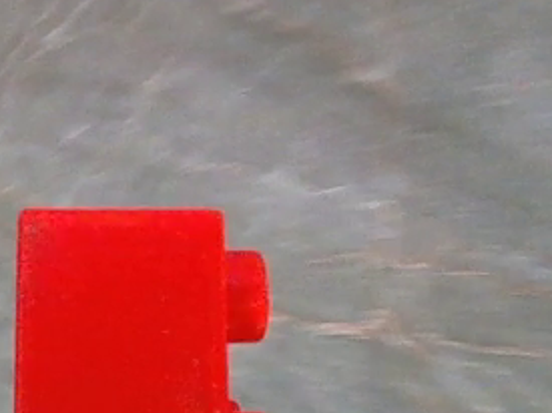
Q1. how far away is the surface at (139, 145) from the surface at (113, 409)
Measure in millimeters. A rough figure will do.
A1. 156 mm.

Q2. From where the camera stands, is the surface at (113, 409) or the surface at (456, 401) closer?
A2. The surface at (113, 409).

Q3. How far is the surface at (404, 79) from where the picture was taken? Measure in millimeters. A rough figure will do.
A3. 218 mm.

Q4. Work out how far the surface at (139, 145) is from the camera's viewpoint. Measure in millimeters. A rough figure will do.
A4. 217 mm.

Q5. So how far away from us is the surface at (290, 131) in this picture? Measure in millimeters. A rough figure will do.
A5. 216 mm.

